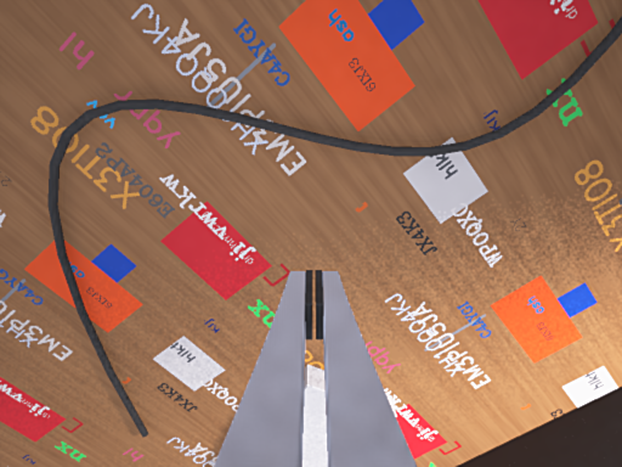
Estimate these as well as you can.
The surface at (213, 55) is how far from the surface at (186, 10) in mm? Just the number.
24
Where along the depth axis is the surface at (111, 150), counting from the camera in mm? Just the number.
231
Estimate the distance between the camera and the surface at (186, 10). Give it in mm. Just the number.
201
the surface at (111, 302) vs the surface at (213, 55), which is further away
surface at (111, 302)
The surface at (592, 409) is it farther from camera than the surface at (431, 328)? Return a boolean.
true
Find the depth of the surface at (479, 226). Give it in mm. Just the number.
253
